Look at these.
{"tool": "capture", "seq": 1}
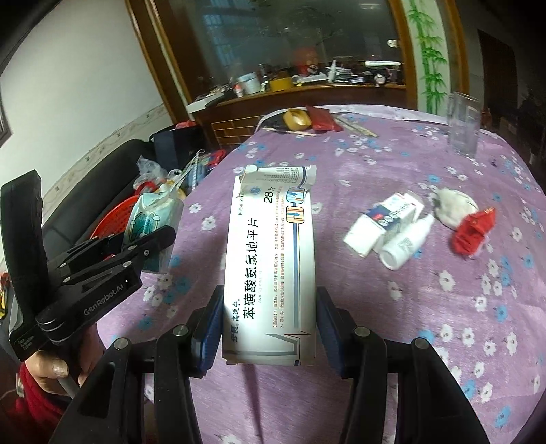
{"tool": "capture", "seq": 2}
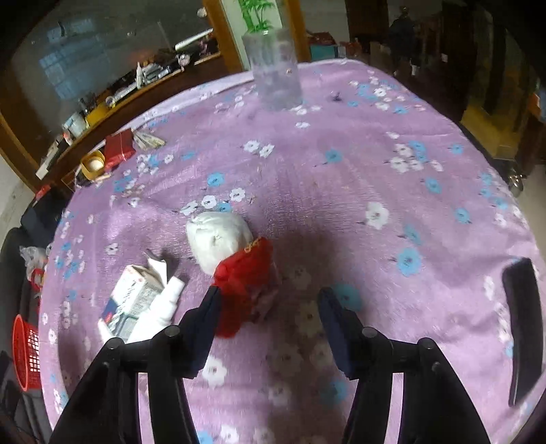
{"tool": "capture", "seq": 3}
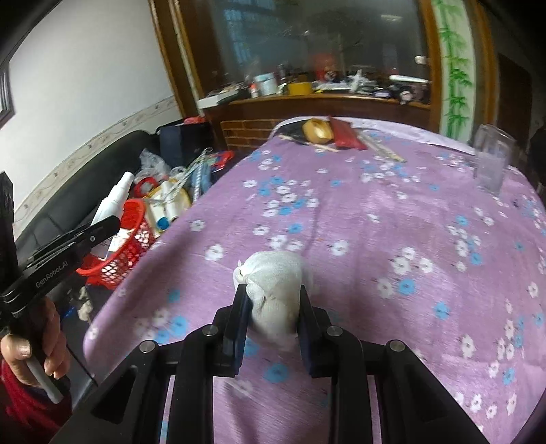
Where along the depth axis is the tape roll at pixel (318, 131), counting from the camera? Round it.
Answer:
It's about 0.47 meters away.
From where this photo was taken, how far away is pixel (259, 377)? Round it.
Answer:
0.16 meters.
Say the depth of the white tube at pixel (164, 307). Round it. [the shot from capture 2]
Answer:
I'd estimate 0.16 meters.
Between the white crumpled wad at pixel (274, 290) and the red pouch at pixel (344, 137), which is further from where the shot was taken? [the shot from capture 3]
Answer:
The red pouch is the more distant one.
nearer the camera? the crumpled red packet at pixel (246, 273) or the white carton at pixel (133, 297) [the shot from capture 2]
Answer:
The crumpled red packet is closest.
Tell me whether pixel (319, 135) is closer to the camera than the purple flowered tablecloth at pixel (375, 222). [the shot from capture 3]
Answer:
no
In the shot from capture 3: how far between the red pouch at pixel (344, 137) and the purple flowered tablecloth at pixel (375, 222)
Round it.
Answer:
0.30 meters or so.
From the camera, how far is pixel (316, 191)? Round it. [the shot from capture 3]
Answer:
Around 0.35 meters.
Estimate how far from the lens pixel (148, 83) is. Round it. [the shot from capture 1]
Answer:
About 1.15 meters from the camera.
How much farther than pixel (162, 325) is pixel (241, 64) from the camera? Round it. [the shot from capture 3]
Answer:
Depth difference is 0.71 meters.
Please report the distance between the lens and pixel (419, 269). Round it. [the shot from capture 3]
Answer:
0.21 meters or so.
